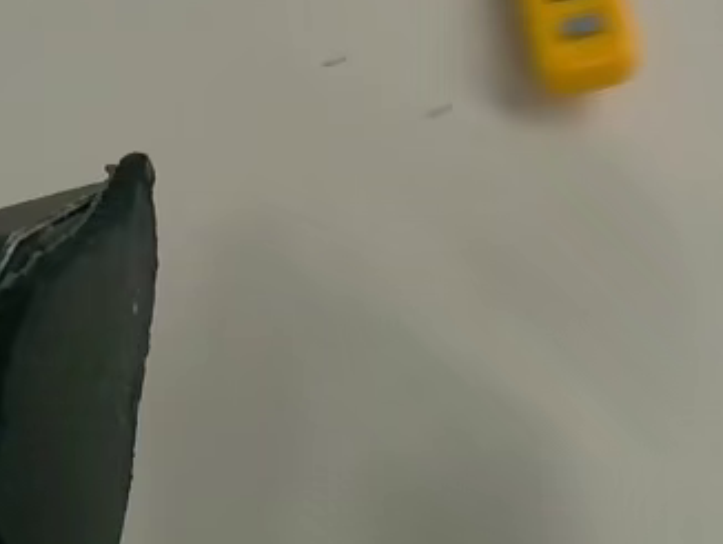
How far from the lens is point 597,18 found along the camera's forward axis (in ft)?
0.516

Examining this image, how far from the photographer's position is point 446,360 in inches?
4.81

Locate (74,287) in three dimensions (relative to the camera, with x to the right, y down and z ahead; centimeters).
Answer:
(-2.3, 0.1, 7.2)

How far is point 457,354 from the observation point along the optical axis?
12.3 centimetres

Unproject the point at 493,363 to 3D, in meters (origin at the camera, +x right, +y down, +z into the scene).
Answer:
(0.018, 0.013, 0.122)

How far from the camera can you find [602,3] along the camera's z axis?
0.522 feet

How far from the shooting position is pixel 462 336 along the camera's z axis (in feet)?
0.411

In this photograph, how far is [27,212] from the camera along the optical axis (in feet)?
0.258

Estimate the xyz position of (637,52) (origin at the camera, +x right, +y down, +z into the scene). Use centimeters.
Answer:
(5.0, -4.0, 15.5)

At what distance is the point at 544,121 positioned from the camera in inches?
5.94

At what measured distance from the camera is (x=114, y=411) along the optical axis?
0.082m

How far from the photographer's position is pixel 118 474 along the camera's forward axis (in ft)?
0.271
